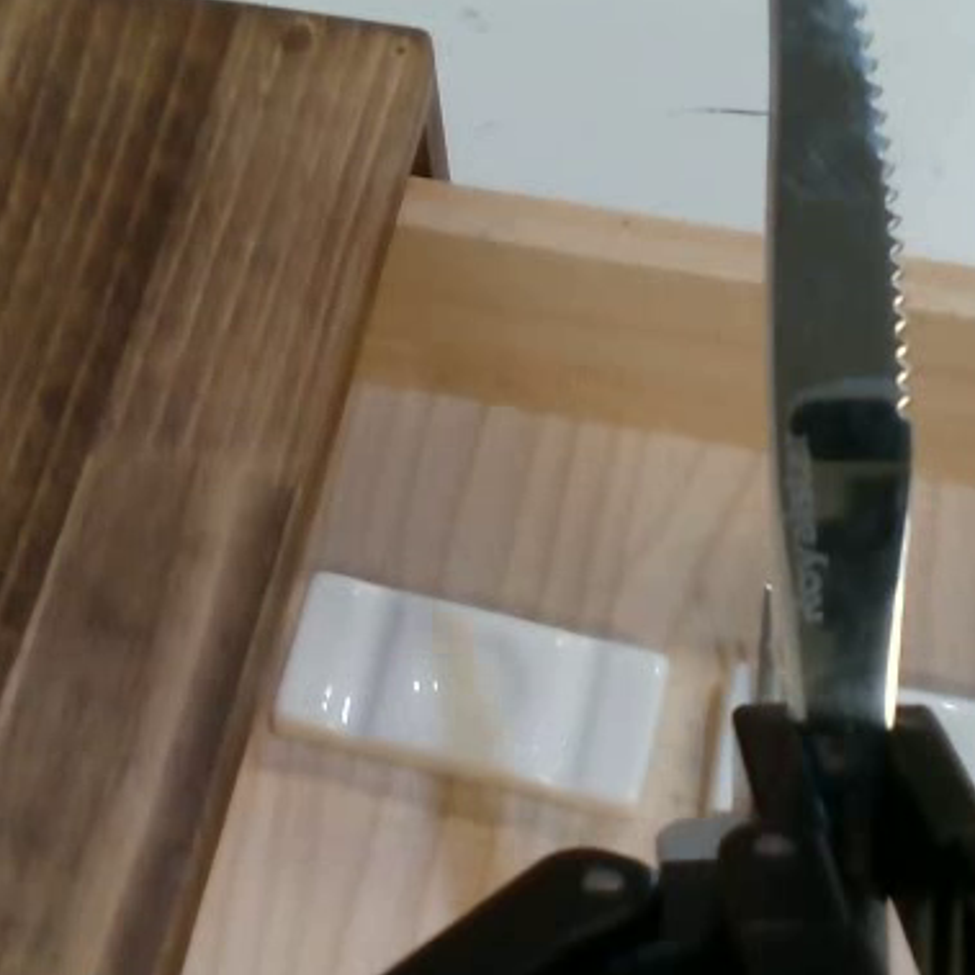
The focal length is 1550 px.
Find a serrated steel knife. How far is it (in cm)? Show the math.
Location: (832, 253)
Edge pixels: (773, 322), (901, 319)
Size in pixels = √((901 − 773)² + (322 − 319)²) = 128 px
Physical size ≈ 1.3 cm
Depth = focal length × physical size ÷ size in pixels = 1550 × 1.3 ÷ 128 = 15.7 cm
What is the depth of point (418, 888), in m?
0.421
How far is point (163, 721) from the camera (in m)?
0.325
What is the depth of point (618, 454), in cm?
46.9
